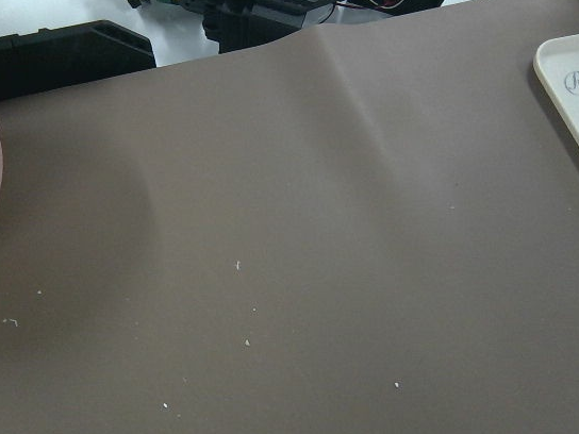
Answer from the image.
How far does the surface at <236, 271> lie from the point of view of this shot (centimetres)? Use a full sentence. The camera is separated from the surface at <236, 271> by 38.5 centimetres.
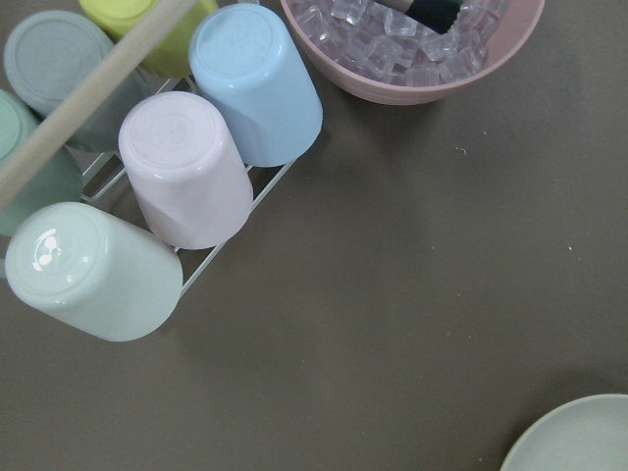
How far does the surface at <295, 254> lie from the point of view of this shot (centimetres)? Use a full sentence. The camera is separated from the surface at <295, 254> by 39.2 centimetres.
